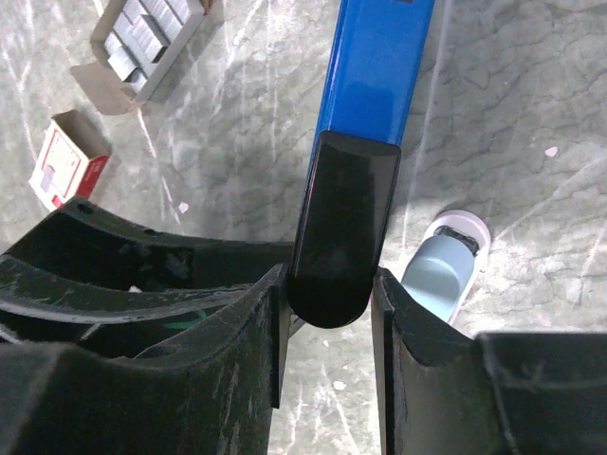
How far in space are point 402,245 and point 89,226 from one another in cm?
14.4

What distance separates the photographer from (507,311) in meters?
0.172

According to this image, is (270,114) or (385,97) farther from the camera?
(270,114)

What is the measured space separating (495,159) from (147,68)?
18.4 centimetres

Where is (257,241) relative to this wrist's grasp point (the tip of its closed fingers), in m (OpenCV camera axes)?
(-0.037, -0.010, 0.088)

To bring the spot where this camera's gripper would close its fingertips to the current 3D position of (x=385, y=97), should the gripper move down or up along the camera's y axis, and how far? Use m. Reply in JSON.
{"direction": "up", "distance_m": 0.057}

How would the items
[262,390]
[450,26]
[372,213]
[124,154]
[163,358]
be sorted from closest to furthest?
1. [163,358]
2. [262,390]
3. [372,213]
4. [450,26]
5. [124,154]

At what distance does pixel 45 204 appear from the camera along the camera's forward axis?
1.021 feet

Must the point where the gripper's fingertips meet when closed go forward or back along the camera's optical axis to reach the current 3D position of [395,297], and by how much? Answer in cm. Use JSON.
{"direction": "back", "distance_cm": 4.1}

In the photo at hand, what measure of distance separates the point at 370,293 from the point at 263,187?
0.344 ft

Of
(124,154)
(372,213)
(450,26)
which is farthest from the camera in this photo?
(124,154)

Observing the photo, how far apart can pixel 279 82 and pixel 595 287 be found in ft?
0.532

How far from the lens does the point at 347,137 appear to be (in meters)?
0.125

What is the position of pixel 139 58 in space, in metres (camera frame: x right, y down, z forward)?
(-0.086, -0.090, 0.228)

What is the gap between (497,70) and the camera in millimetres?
144

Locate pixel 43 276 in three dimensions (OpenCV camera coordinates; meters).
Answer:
(-0.095, 0.018, 0.161)

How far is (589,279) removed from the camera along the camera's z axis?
0.150 m

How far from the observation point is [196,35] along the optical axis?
21.1cm

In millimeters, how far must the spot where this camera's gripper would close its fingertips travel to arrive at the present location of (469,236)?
60

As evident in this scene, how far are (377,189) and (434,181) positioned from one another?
59 millimetres

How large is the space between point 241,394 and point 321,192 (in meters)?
0.064

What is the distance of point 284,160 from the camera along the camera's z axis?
20.9cm

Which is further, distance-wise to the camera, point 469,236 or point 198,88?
point 198,88

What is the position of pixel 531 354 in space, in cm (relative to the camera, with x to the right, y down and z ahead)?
(1.9, 1.0, 3.2)

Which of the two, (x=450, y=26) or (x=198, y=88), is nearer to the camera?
(x=450, y=26)

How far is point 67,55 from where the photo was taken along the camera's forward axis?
10.57 inches

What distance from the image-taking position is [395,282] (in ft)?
0.400
